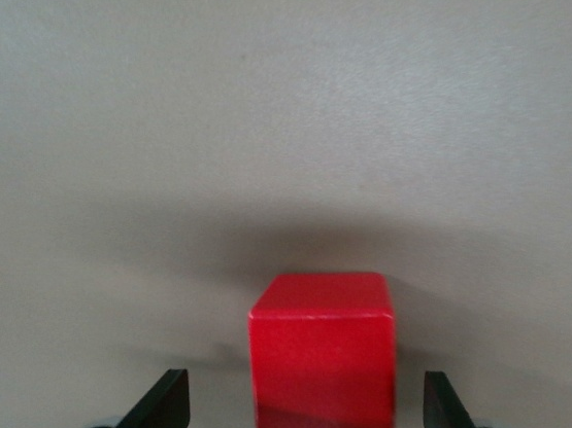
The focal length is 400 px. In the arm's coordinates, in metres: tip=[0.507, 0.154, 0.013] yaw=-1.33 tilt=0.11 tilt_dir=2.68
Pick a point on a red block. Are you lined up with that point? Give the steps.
Red block: at (322, 327)
Where the gripper would land: (307, 380)
Error right in the picture: about 0.010 m
Error up in the picture: about 0.035 m
Picture right, in the arm's axes = (cos(yaw), sin(yaw)) = (cos(-1.33), sin(-1.33)) = (0.238, -0.971)
Picture up, in the arm's axes = (-sin(yaw), cos(yaw)) = (0.971, 0.238)
Move = error right * picture right + error up * picture up = 0.010 * (0.238, -0.971) + 0.035 * (0.971, 0.238) = (0.036, -0.001) m
Target = tip + move = (0.507, 0.154) + (0.036, -0.001) = (0.543, 0.153) m
Length of the move = sqrt(0.036^2 + (-0.001)^2) = 0.036 m
Lined up (within 0.02 m)? 0.036 >= 0.02, so no
